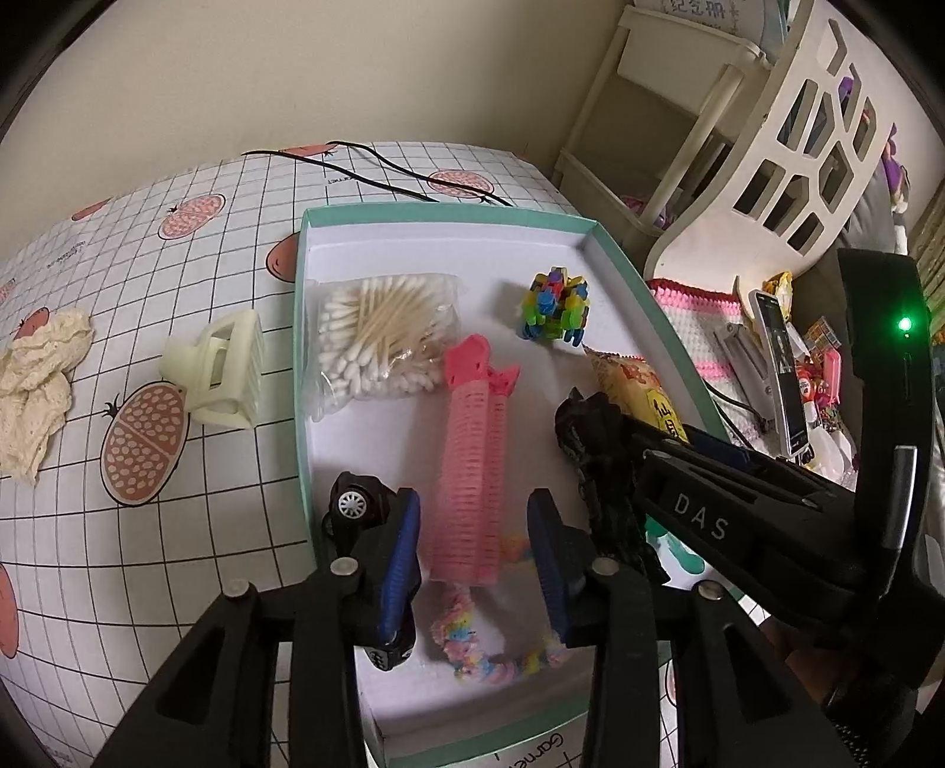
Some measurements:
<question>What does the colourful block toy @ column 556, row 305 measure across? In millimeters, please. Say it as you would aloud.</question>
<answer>Thirty-nine millimetres</answer>
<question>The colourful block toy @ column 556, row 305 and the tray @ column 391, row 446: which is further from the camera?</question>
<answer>The colourful block toy</answer>
